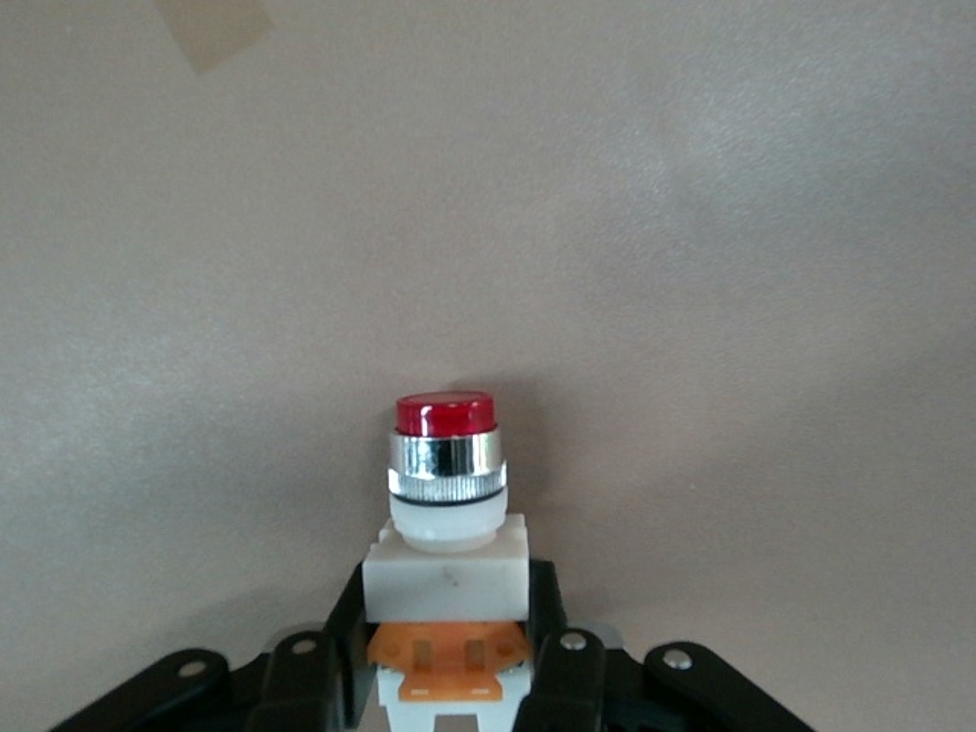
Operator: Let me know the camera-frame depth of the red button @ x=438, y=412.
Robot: Looks like 13.5 centimeters.
